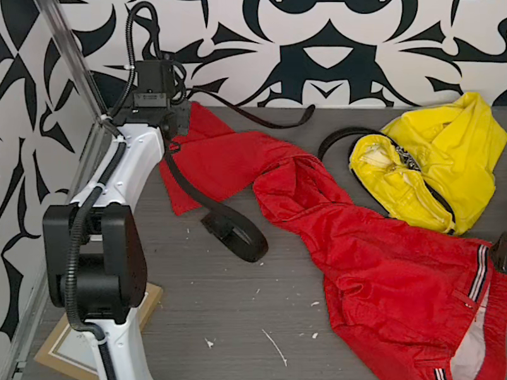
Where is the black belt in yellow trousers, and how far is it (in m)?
(328, 141), 1.132 m
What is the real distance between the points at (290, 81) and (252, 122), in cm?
17.2
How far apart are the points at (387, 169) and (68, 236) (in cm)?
70.5
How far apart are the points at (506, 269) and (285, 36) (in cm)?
68.4
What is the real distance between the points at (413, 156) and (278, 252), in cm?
37.5
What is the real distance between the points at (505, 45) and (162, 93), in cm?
80.5
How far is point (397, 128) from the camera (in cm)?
109.6
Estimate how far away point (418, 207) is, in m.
1.03
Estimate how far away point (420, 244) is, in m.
0.93
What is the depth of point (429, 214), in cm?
101.9
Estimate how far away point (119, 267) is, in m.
0.52
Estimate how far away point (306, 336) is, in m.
0.87
